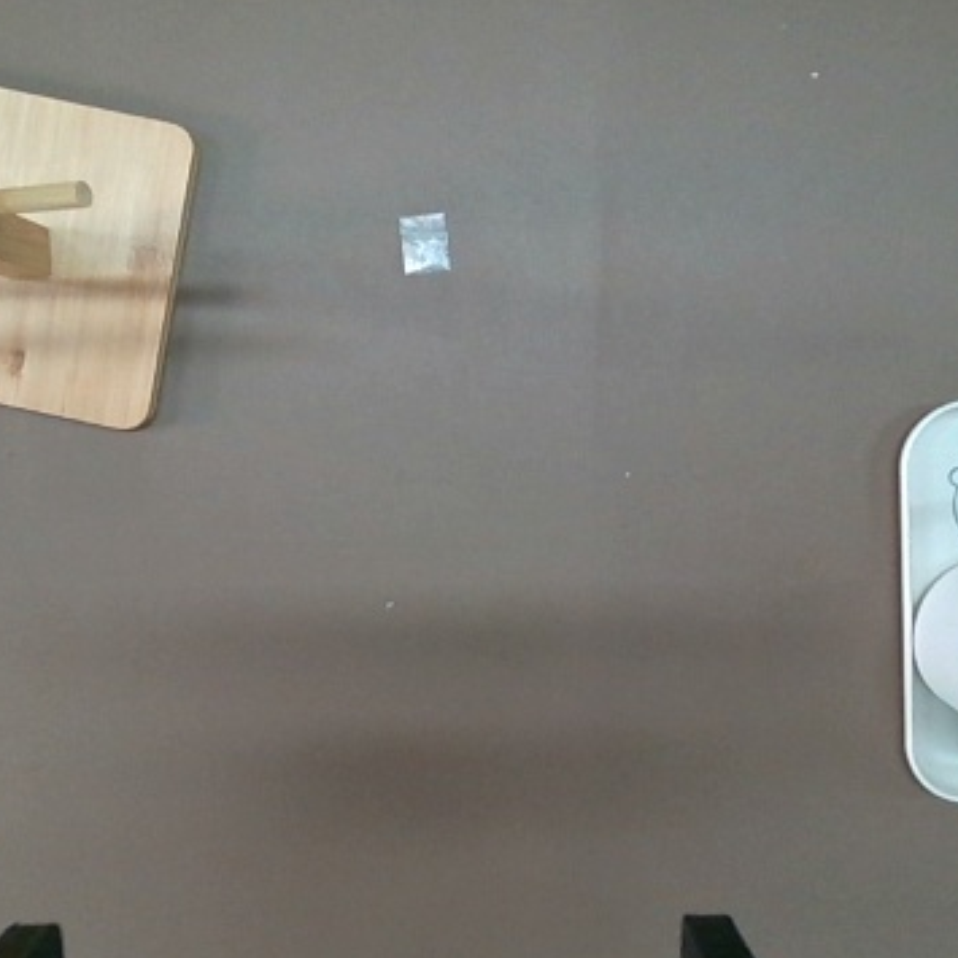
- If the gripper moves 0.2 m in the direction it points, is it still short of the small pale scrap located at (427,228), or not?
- yes
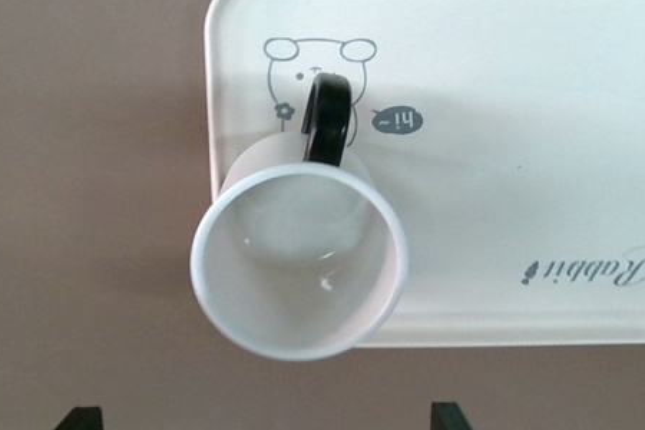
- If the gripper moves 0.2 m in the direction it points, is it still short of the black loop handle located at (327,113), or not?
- no
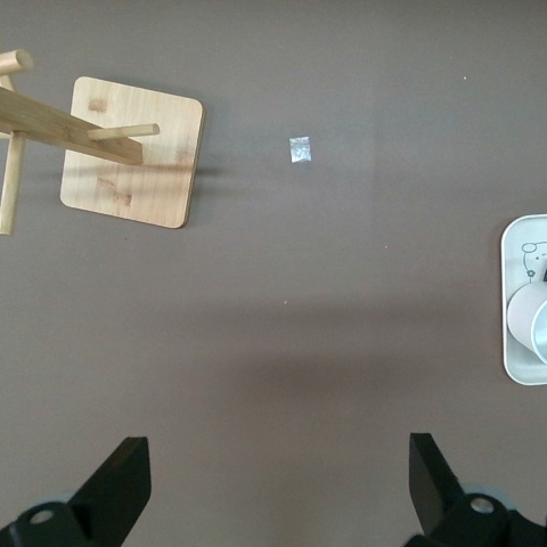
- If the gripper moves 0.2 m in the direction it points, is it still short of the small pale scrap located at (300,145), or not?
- yes
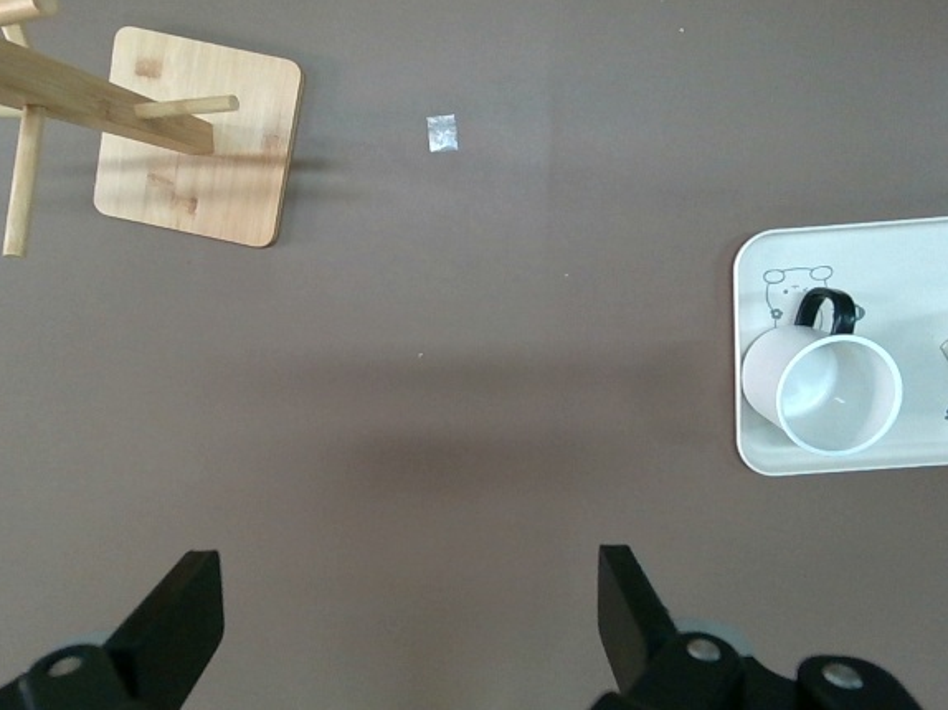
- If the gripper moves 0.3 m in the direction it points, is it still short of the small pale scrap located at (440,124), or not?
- yes
